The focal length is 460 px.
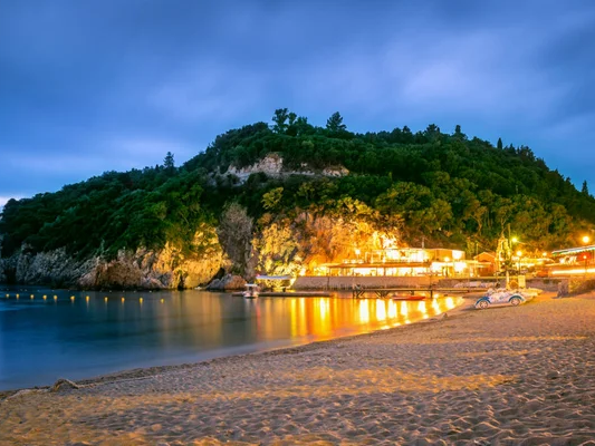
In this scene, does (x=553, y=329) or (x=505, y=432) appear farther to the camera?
(x=553, y=329)

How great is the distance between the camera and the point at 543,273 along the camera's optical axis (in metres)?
55.3

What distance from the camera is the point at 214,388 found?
10.8m

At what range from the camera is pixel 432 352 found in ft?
42.8

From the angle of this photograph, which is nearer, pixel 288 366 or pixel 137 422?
pixel 137 422

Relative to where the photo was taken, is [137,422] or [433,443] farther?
[137,422]

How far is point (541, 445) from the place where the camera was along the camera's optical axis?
474 cm

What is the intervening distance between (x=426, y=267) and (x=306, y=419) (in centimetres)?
6410

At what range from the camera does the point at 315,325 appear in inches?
1294

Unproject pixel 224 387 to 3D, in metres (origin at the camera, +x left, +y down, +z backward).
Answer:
(1.71, 3.88, -10.91)

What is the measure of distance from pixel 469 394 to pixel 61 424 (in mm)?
7086

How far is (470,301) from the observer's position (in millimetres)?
42396

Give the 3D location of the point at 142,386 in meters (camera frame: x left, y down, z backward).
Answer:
(4.14, 4.37, -12.33)

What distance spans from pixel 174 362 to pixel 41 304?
42995 mm

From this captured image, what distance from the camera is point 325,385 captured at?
9.83 m

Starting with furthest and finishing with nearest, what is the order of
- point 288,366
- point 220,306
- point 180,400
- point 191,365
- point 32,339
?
point 220,306
point 32,339
point 191,365
point 288,366
point 180,400

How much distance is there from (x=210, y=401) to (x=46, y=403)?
4.45 meters

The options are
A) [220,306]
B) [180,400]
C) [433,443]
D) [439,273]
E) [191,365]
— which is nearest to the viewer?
[433,443]

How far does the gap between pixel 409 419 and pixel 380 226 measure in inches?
2945

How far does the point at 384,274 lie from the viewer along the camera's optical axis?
68234 mm

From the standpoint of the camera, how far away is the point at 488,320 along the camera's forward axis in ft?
71.6

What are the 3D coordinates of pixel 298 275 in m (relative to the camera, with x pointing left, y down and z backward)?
(-0.17, 8.51, -74.19)

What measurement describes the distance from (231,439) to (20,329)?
34.8 meters
